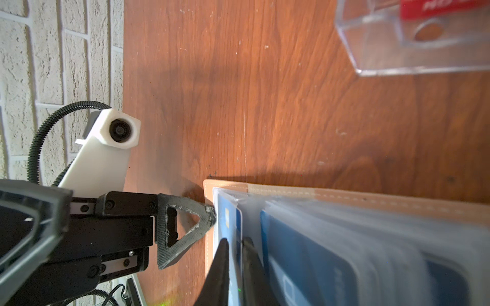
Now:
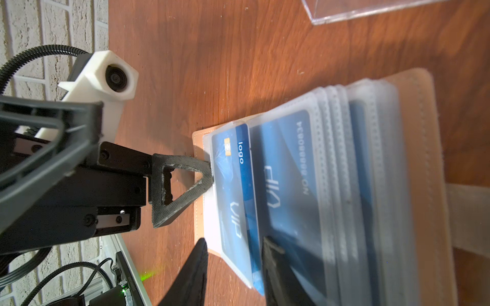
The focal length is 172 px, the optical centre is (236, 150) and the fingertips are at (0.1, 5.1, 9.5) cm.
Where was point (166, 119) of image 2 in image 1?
[176, 153]
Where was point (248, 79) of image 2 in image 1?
[270, 128]
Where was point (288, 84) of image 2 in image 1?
[323, 143]
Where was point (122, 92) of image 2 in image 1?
[126, 141]
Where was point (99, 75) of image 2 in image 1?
[104, 132]
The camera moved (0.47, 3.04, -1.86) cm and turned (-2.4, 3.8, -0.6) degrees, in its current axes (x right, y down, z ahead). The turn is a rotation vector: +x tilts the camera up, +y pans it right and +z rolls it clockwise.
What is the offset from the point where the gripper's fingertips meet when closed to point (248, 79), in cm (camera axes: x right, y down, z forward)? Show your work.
Same point in image 1: (270, 128)
Lens distortion: small
Corrected for the turn = (270, 128) rotated by (2.4, -3.8, 0.6) degrees = (259, 121)
Parallax in y = 121 - 79 = 42 px
Pixels from centre = 121 - 150 = -29 px
Depth = (focal length * move down - pixels from centre * move ahead) / parallax = (172 * 3.04 - (-29) * (-1.86)) / 42 = (522.88 - 53.94) / 42 = 468.94 / 42 = 11.2 cm
Right of the camera ≈ 0.8 cm
Down from the camera ≈ -4.3 cm
From the fingertips = (right, down, depth) - fingertips = (0.8, -4.3, 11.2) - (0.1, 5.1, 9.5) = (0.7, -9.4, 1.7) cm
If I closed now, would that point be between the fingertips? no
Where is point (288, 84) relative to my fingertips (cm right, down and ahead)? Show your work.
Same point in image 1: (323, 143)
Lens distortion: small
Corrected for the turn = (323, 143) rotated by (2.4, -3.8, 0.6) degrees = (309, 137)
Parallax in y = 137 - 84 = 53 px
Pixels from centre = 137 - 150 = -13 px
Depth = (focal length * move down - pixels from centre * move ahead) / parallax = (172 * 3.04 - (-13) * (-1.86)) / 53 = (522.88 - 24.18) / 53 = 498.7 / 53 = 9.4 cm
Right of the camera ≈ 2.8 cm
Down from the camera ≈ -3.4 cm
From the fingertips = (right, down, depth) - fingertips = (2.8, -3.4, 9.4) - (0.1, 5.1, 9.5) = (2.7, -8.5, -0.1) cm
If I closed now, would that point be between the fingertips? no
